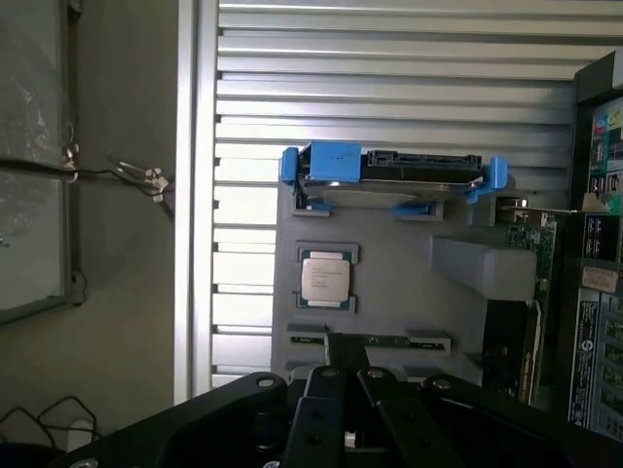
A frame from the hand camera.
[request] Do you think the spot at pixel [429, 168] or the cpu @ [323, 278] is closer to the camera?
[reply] The closer one is the spot at pixel [429, 168].
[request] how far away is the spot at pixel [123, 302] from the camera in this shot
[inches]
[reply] 47 inches, roughly.
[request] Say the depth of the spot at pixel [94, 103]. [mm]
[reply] 1145 millimetres.
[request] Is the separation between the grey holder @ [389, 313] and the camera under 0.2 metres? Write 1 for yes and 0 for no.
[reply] 0
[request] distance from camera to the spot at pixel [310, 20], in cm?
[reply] It's 35 centimetres away.
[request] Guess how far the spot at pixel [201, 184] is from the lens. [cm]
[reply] 36 centimetres from the camera.
